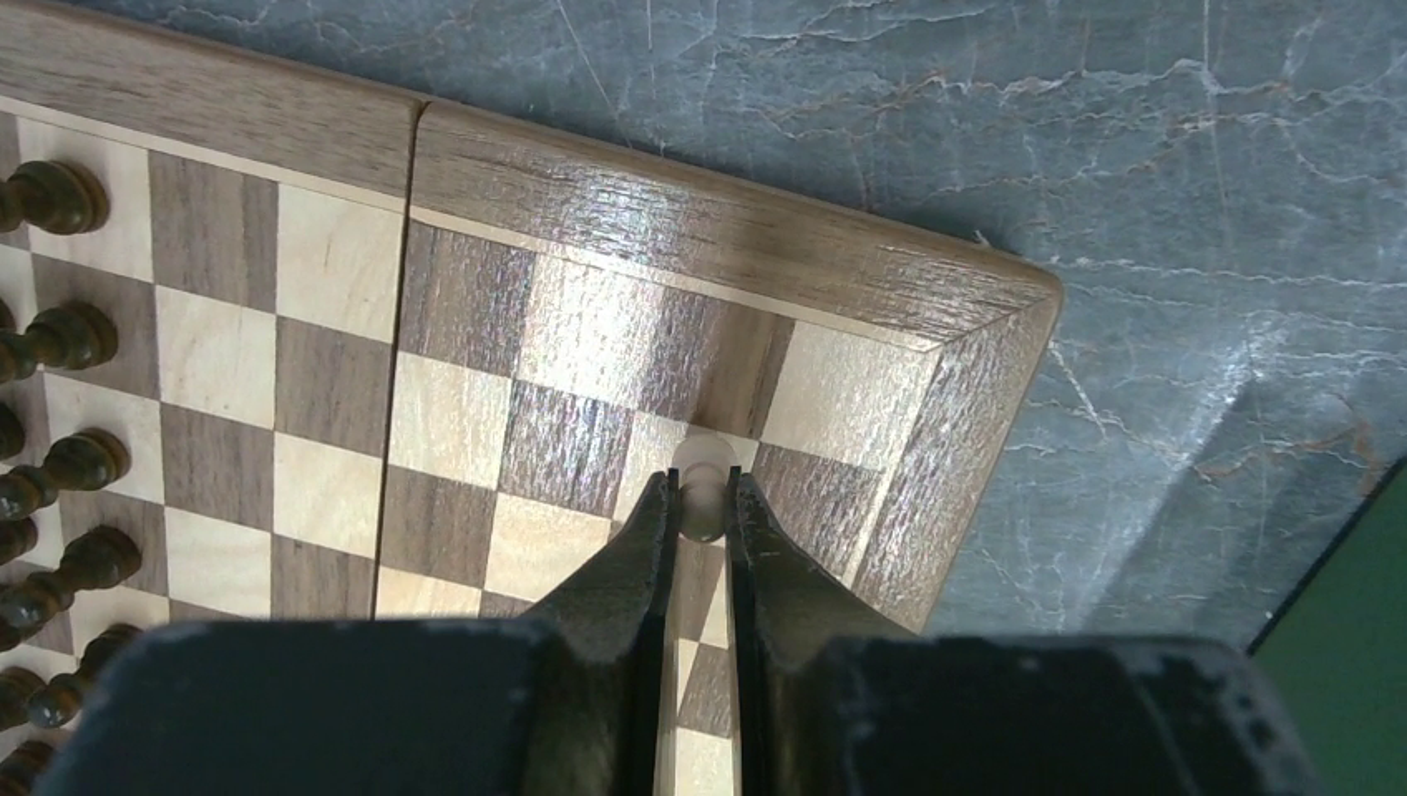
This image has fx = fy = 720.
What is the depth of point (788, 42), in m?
0.163
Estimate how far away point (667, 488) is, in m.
0.130
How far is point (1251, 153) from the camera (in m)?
0.163
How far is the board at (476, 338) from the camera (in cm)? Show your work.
Actual size ≈ 21.7 cm
Edge pixels: (121, 338), (1046, 338)
Size in the image = 1046 - 121 = 925 px
Depth = focal length * actual size / size in the image = 720 * 21.7 / 925 = 16.9 cm
